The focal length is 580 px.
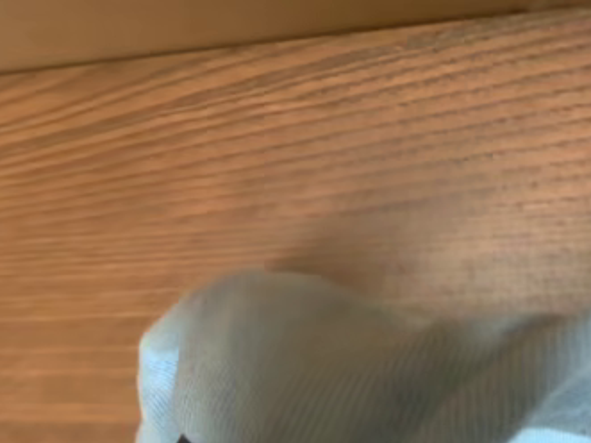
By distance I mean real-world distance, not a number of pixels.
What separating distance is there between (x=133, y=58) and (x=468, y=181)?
0.16 m

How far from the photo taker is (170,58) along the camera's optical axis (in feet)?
0.88

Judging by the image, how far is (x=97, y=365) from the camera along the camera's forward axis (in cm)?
24.4

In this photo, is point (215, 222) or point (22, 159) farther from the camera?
point (22, 159)

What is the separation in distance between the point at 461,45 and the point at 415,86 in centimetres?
2.6

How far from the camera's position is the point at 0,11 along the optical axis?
0.22 m

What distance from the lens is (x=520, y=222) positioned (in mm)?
227

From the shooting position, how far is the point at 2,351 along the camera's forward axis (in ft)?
0.83

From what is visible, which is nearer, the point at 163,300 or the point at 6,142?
the point at 163,300

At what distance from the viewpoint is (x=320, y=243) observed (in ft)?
0.78

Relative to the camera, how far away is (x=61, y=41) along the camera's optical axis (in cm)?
24.9

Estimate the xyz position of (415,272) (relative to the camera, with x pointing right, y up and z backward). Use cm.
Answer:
(4.6, -2.0, -23.0)

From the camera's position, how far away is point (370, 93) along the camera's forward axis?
9.76 inches

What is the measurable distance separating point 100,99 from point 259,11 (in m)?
0.09

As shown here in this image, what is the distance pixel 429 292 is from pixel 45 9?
186 millimetres

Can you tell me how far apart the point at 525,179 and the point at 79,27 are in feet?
0.63

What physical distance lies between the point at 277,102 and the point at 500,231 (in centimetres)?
10.7

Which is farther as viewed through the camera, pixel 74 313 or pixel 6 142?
pixel 6 142

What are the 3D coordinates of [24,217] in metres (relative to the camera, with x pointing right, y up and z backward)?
(-0.127, 0.002, -0.265)

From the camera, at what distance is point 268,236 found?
0.796 feet

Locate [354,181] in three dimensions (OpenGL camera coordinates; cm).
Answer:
(2.4, 1.7, -24.1)
